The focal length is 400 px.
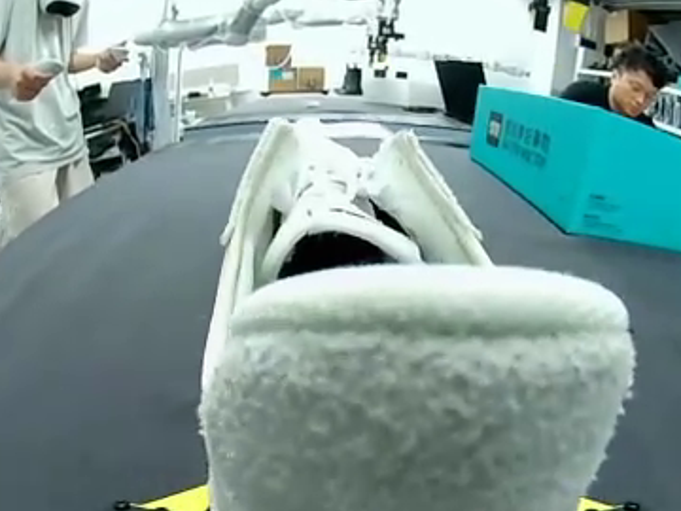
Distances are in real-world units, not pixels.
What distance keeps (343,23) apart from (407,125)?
142.6 centimetres

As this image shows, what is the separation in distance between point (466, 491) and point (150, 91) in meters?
2.30

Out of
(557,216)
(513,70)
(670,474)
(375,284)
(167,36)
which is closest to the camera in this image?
(375,284)

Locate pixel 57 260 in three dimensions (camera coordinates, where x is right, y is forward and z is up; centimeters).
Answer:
(-27.3, 31.5, 1.2)

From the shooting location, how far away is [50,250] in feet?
1.11

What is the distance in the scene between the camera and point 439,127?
3.971 ft

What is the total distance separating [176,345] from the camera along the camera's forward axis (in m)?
0.20

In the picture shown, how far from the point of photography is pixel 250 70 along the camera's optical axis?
12.592 feet

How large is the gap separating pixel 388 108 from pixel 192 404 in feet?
5.49

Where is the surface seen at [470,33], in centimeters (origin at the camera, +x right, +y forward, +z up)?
(128.8, 368.6, 249.3)

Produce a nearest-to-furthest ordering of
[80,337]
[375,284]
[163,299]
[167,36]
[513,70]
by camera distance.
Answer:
[375,284] < [80,337] < [163,299] < [167,36] < [513,70]

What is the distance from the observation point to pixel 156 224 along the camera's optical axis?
1.221 ft

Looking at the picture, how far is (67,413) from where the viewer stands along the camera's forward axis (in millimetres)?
151

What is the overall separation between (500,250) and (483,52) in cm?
434.1

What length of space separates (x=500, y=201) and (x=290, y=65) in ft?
12.94

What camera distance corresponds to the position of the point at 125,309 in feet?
0.77

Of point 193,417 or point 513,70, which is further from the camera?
point 513,70

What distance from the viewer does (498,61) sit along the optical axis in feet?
12.31

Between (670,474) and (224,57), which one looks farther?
(224,57)

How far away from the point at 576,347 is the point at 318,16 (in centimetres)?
253.7

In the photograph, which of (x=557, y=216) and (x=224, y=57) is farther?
(x=224, y=57)

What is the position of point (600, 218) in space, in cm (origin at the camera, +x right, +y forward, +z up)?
(27.0, 35.7, 5.3)

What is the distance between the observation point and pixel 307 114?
4.391 feet
